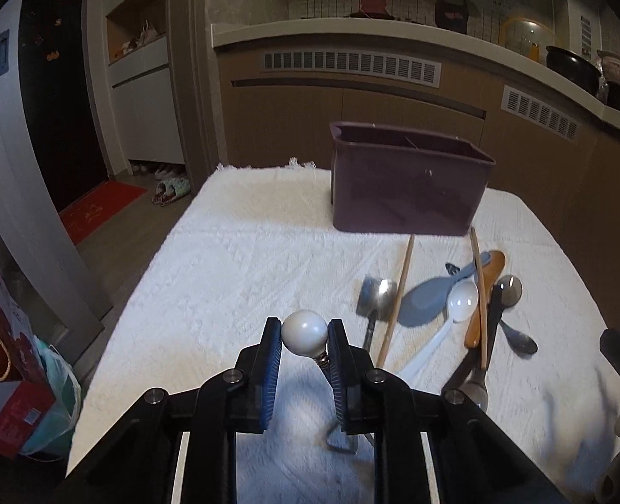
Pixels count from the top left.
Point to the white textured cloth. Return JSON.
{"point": [239, 267]}
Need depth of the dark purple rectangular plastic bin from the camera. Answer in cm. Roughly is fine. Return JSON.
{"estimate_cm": 25}
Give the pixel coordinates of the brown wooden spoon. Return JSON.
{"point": [493, 266]}
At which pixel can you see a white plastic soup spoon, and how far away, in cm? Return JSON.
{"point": [460, 299], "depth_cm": 21}
